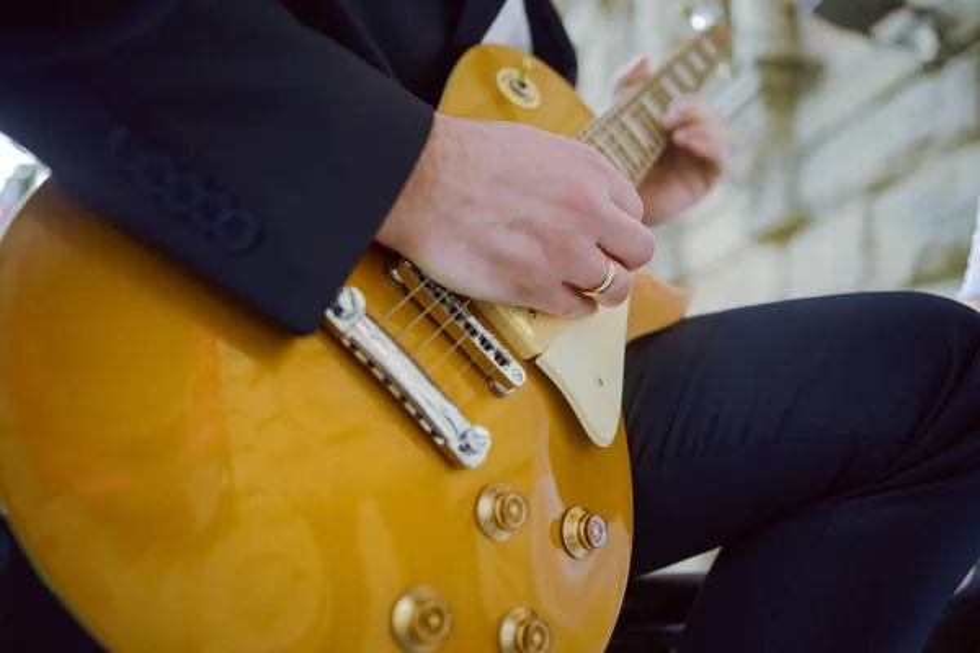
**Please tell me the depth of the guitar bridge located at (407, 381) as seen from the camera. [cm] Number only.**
44.8

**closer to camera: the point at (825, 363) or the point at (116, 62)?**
point at (116, 62)

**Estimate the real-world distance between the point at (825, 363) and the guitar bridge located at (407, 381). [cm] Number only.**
25.6

